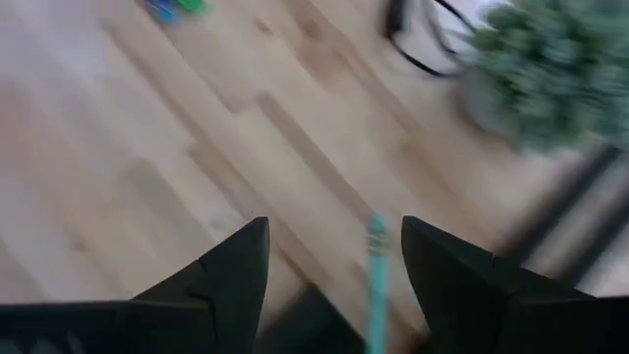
### What's the camera depth reading for the surface at x=200, y=149 in meters?
0.304 metres

### what is distance of the thin teal pen near x=375, y=265 to the camera
(in meters)
0.306 metres

### Camera distance of the surface at x=126, y=184 in meters?
0.290 metres

### Estimate the distance between the camera and the surface at x=264, y=122. (in meters)
0.316 metres

### From the camera's viewpoint, is the surface at x=262, y=62 closer in than the surface at x=601, y=120?
no

